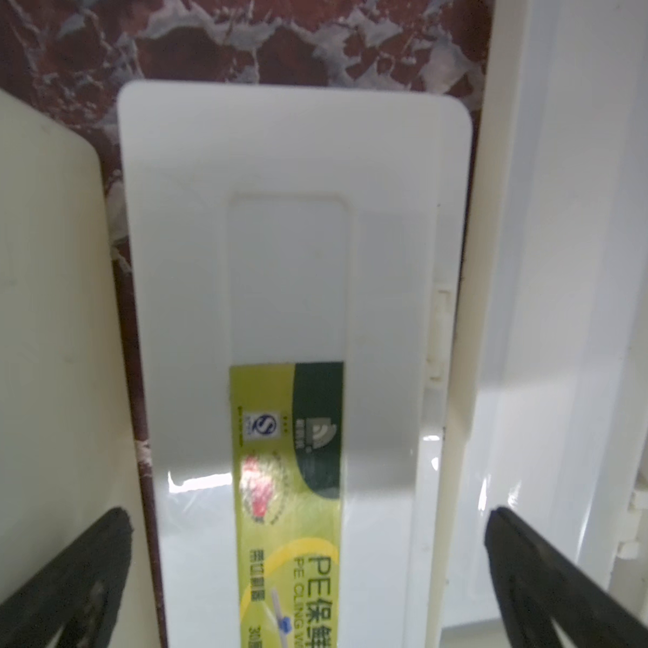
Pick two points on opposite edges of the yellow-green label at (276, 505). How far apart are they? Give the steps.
Physical size ≈ 3.0 cm
Endpoints: (235, 505), (340, 505)
Size in the image = 340 - 235 = 105 px
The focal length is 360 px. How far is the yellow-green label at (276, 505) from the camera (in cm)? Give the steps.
Depth = focal length * physical size / size in the image = 360 * 3.0 / 105 = 10.3 cm
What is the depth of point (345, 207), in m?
0.087
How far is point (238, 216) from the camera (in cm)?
8.6
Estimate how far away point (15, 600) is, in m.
0.066
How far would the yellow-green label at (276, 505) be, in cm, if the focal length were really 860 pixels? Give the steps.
Depth = focal length * physical size / size in the image = 860 * 3.0 / 105 = 24.6 cm
